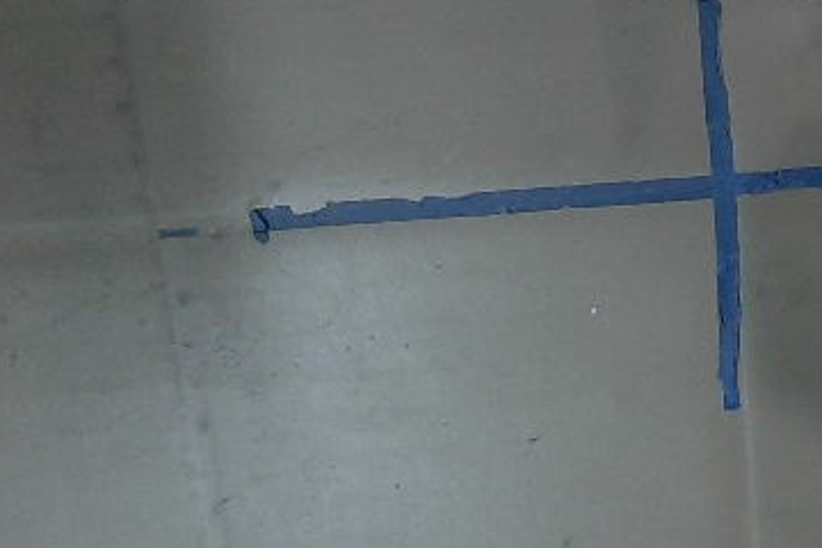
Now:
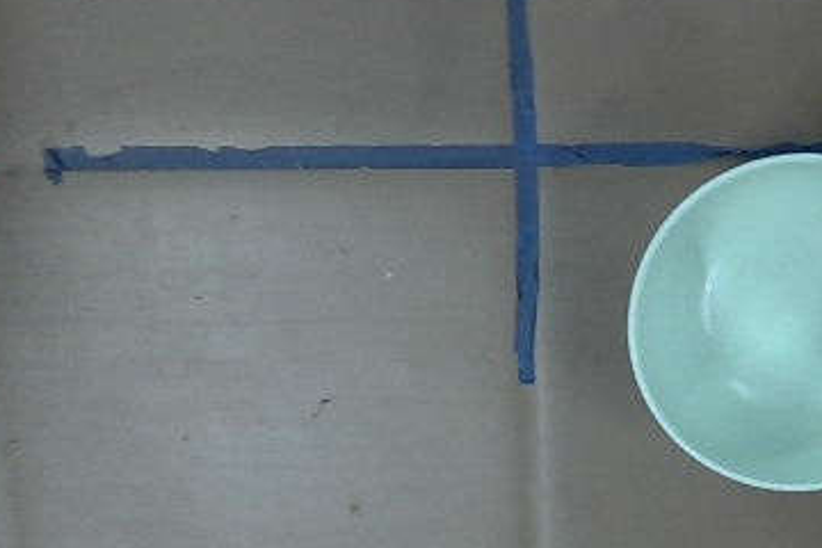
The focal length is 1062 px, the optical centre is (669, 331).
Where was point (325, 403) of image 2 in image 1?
[534, 441]
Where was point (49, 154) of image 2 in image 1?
[255, 214]
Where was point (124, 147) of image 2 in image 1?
[329, 203]
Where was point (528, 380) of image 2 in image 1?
[733, 406]
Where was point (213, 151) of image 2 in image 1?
[416, 201]
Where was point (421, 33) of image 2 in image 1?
[618, 73]
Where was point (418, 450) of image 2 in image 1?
[627, 483]
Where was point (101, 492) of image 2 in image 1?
[315, 545]
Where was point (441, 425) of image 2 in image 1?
[649, 456]
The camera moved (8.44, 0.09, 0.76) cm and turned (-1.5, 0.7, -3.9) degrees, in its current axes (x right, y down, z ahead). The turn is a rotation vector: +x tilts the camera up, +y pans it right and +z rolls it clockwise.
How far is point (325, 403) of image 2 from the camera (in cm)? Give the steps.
In image 1: (534, 441)
Lens distortion: small
Corrected for the turn = (534, 441) rotated by (1.5, -0.7, 3.9) degrees = (515, 403)
Disparity in x = 515 - 325 = 190 px
Pixels from centre = 515 - 669 = -154 px
Depth = (focal length * move right - pixels from centre * move ahead) / disparity = (1062 * 8.44 - (-154) * 0.76) / 190 = (8963.28 - (-117.04)) / 190 = 9080.32 / 190 = 47.8 cm
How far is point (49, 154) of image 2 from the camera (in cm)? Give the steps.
In image 1: (255, 214)
Lens distortion: small
Corrected for the turn = (255, 214) rotated by (1.5, -0.7, 3.9) degrees = (248, 157)
Disparity in x = 248 - 49 = 199 px
Pixels from centre = 248 - 669 = -421 px
Depth = (focal length * move right - pixels from centre * move ahead) / disparity = (1062 * 8.44 - (-421) * 0.76) / 199 = (8963.28 - (-319.96)) / 199 = 9283.24 / 199 = 46.6 cm
